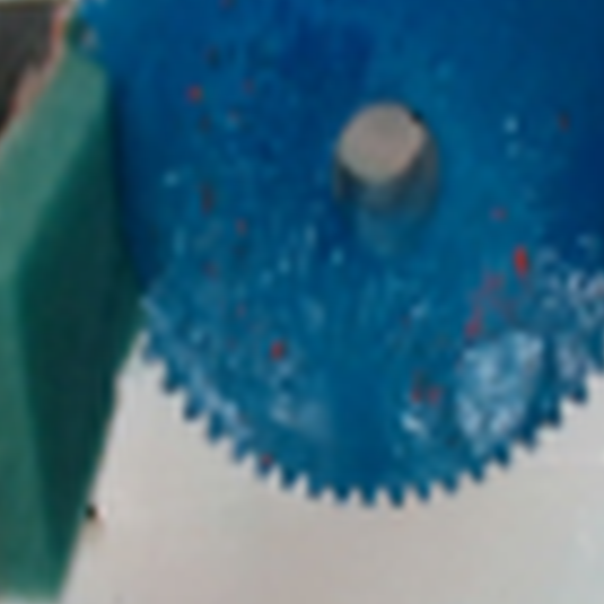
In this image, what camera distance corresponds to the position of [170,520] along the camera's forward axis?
44.0 centimetres

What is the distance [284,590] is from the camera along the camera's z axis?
1.447ft

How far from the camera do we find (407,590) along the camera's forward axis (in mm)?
437

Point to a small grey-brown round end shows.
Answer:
[372,144]

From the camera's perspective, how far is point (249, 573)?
1.448 ft

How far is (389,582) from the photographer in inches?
17.18

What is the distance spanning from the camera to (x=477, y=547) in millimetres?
431

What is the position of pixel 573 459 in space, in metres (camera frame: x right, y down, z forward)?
(0.186, 0.109, 0.427)

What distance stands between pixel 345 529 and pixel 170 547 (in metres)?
0.124

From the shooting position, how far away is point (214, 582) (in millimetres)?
445

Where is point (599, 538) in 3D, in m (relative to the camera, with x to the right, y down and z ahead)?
(0.212, 0.170, 0.432)

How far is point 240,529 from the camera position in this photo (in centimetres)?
43.7

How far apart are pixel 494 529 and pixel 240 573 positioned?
7.03 inches
